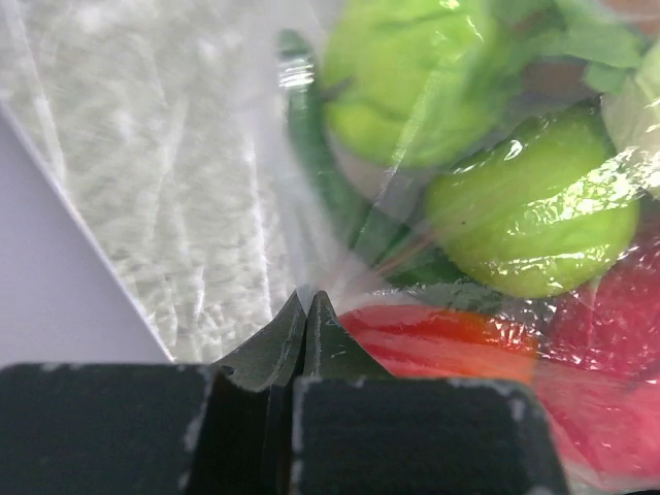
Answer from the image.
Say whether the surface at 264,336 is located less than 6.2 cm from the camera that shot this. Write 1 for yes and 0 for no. 0
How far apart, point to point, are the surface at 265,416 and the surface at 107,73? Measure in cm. Around 24.3 cm.
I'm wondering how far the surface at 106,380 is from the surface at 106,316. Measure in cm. Around 29.2 cm.
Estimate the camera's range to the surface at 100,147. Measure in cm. Around 24.2 cm.
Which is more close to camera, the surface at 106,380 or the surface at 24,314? The surface at 106,380.
